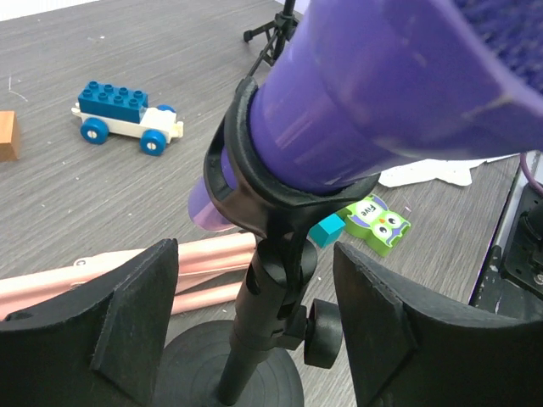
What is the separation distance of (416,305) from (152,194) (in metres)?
0.32

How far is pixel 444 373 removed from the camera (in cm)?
6.2

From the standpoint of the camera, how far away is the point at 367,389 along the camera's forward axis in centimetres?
10.4

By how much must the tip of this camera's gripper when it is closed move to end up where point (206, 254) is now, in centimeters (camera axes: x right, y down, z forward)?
(-4.3, 2.0, 13.0)

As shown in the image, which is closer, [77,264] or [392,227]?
[77,264]

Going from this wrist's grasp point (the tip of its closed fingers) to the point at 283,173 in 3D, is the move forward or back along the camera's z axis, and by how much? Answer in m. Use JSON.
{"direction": "back", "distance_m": 0.062}

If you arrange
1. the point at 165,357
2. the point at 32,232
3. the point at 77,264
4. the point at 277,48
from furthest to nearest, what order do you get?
1. the point at 277,48
2. the point at 32,232
3. the point at 77,264
4. the point at 165,357

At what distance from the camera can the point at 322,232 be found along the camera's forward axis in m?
0.36

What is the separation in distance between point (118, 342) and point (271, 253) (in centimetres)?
5.1

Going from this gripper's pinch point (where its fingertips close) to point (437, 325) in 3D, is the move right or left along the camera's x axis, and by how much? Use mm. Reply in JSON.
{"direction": "right", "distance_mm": 37}

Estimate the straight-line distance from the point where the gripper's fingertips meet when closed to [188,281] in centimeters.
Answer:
15.7

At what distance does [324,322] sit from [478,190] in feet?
1.38

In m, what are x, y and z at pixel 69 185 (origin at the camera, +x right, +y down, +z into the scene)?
(-0.198, -0.018, 0.351)

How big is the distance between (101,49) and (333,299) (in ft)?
1.54

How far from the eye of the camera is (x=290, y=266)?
0.12 meters

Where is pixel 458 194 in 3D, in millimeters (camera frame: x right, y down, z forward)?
(238, -11, 471)

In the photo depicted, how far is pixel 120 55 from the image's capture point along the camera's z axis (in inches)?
20.42

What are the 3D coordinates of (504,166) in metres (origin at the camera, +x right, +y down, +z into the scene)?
(0.337, -0.053, 0.537)

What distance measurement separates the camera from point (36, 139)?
0.38m

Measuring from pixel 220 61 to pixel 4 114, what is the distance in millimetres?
309

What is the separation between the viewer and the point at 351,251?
0.13 meters

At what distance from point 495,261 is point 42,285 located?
43.2cm

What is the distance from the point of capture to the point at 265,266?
11.4 cm

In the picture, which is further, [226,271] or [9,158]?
[9,158]

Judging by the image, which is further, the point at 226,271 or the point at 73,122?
the point at 73,122

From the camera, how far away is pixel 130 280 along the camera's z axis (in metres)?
0.10

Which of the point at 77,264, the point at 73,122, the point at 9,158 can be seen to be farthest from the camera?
the point at 73,122
